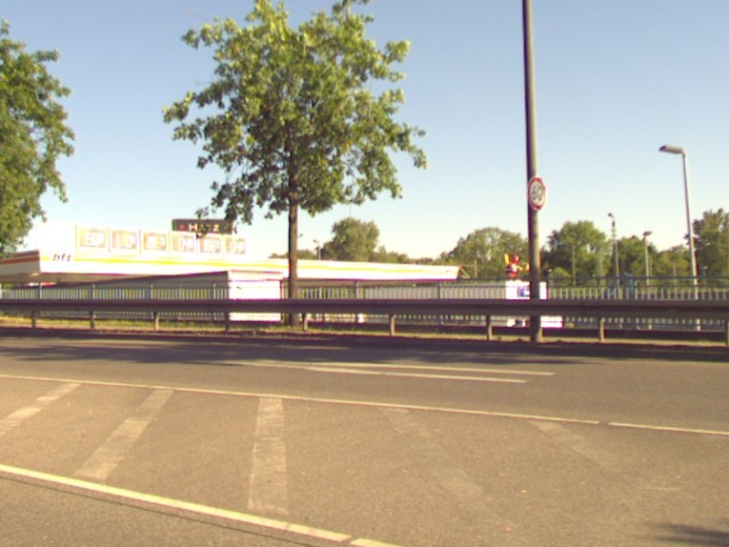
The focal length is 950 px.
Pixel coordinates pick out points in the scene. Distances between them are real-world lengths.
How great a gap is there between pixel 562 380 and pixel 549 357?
3.39m

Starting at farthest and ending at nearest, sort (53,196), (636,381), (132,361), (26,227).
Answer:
1. (53,196)
2. (26,227)
3. (132,361)
4. (636,381)

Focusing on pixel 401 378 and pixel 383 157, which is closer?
pixel 401 378

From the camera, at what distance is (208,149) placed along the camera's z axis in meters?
19.2

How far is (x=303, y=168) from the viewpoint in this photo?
63.9 feet

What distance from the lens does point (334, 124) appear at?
1889cm

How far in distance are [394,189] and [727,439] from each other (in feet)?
39.5

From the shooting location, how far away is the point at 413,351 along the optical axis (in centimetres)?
1737

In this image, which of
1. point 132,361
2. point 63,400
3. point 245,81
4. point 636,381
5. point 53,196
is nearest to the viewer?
point 63,400

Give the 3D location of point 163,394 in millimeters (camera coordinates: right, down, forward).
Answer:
(-2468, 1430, 11422)

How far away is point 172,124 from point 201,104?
29.1 inches

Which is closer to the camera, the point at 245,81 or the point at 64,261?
the point at 245,81

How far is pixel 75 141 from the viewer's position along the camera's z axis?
28457 millimetres

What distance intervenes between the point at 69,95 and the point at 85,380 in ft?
56.3

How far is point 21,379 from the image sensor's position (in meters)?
13.3

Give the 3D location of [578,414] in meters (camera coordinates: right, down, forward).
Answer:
(2.10, 1.35, 9.71)

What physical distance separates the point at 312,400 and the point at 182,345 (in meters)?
9.53

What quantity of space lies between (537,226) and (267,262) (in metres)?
30.4

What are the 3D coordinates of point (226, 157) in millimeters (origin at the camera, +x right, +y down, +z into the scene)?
(-3142, -2534, 21196)

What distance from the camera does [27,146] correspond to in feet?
88.0

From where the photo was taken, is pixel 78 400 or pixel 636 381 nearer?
pixel 78 400

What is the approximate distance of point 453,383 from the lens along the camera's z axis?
12.5 m

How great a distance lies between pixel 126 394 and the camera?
37.5 feet
